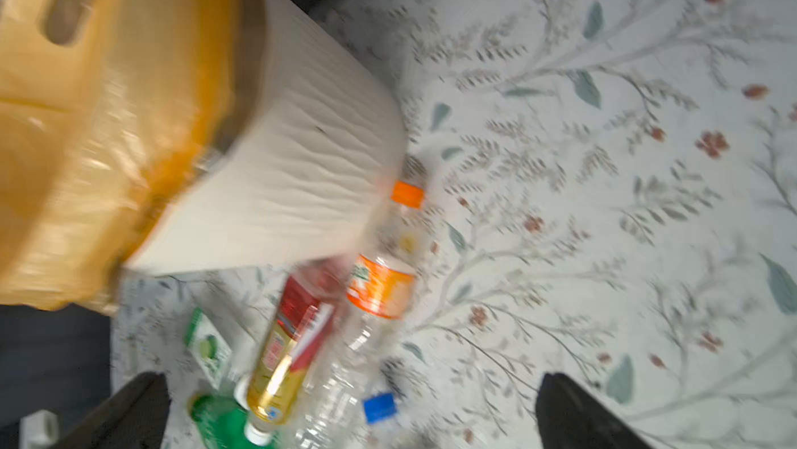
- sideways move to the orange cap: 5.4 centimetres right
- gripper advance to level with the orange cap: 24.6 centimetres
